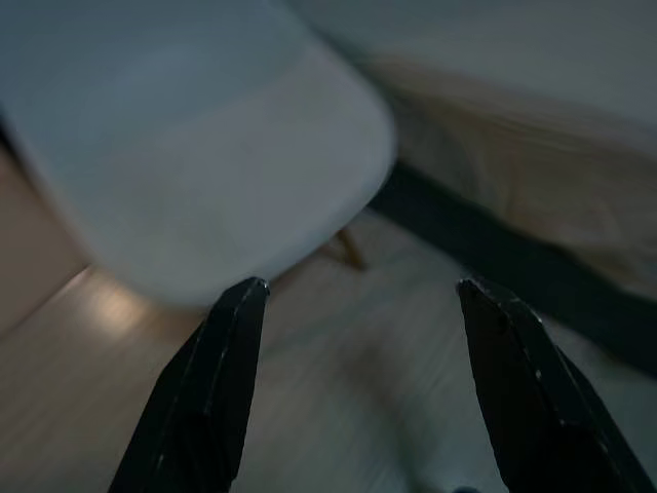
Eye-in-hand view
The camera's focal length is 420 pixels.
Please report the distance between the lens and the spot at (x=486, y=124). (Unit: centimetres) Answer: 60.4
Find the depth of the spot at (x=73, y=345). (Unit: centimetres) Answer: 89.8
How far away from the viewer does the spot at (x=314, y=324) sit? (Unit: centimetres) Answer: 89.1
The spot at (x=284, y=263) and the spot at (x=426, y=252): which one is nearer to the camera? Answer: spot at (x=284, y=263)
